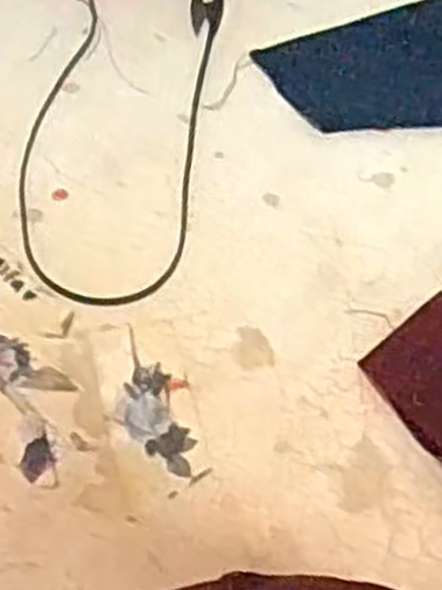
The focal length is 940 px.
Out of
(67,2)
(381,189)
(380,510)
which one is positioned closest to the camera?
(380,510)

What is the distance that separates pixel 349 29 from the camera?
0.650 meters

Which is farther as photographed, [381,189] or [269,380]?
[381,189]

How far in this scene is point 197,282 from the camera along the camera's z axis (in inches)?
20.59

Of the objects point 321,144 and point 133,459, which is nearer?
point 133,459

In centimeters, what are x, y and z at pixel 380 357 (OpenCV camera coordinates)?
(8.2, 3.2, 48.4)

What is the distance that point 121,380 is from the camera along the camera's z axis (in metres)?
0.482

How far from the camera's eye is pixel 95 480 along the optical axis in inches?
17.80

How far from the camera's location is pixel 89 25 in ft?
2.128

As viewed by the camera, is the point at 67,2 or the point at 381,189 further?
the point at 67,2

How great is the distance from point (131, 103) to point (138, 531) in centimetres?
28.7

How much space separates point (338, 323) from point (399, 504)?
10.5 cm

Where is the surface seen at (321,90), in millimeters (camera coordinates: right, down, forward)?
(67, -137, 618)

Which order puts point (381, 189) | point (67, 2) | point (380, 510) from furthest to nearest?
point (67, 2) > point (381, 189) > point (380, 510)

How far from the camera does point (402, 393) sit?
1.552 feet

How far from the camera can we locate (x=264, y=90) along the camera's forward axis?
613 mm

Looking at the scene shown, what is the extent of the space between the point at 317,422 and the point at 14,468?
149 millimetres

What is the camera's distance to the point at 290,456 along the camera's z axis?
18.14 inches

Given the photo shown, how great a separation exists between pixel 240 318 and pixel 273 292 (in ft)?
0.084

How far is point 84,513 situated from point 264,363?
11.9cm

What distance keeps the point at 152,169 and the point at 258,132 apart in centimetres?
7.5

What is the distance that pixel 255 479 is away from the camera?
453mm

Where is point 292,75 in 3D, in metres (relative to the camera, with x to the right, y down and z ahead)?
(0.048, -0.148, 0.623)
